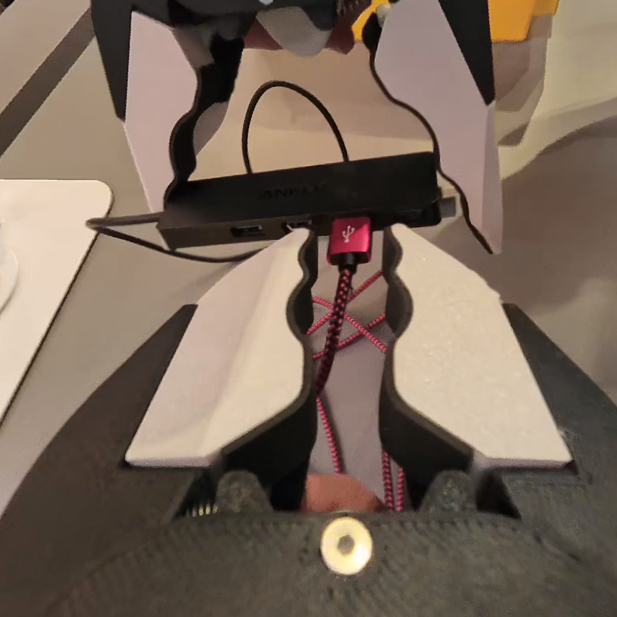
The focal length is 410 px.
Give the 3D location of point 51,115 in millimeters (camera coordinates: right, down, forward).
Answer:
(-261, -204, 428)

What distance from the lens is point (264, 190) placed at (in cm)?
15.7

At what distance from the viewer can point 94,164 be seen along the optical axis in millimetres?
380

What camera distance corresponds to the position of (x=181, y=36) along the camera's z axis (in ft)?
0.42

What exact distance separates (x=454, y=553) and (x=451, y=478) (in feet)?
0.04

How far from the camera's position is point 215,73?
0.468 ft

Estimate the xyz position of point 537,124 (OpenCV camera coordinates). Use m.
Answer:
(0.175, -0.141, 0.276)

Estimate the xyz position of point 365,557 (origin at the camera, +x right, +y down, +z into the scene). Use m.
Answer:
(0.007, 0.029, 0.052)

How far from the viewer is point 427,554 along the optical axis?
2.00 inches

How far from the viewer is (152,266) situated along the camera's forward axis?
0.32 metres

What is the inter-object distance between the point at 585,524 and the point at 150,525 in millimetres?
58

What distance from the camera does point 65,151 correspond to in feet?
1.31

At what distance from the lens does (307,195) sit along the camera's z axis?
149 mm

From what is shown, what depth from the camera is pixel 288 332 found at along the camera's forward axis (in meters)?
0.09
